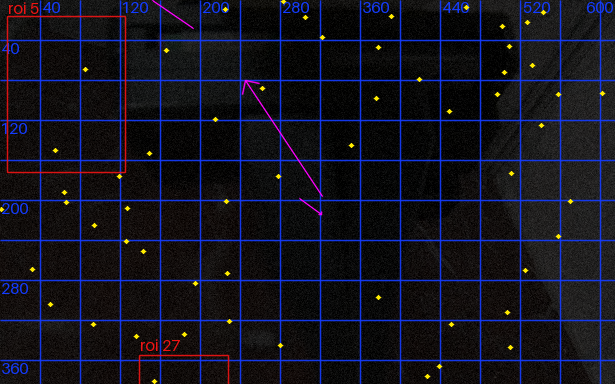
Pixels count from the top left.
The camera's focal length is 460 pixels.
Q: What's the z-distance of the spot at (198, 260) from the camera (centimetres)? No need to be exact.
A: 46 centimeters
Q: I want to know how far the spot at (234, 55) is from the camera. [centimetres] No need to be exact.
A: 12 centimeters
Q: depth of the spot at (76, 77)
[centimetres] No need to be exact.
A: 59 centimeters
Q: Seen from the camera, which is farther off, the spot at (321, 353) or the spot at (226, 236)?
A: the spot at (226, 236)
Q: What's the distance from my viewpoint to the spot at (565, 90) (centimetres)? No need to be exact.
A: 74 centimeters
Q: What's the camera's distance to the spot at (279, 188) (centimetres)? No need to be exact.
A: 11 centimeters
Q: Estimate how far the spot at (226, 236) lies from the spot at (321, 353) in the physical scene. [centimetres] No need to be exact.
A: 40 centimeters
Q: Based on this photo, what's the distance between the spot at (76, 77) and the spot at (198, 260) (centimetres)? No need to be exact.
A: 27 centimeters
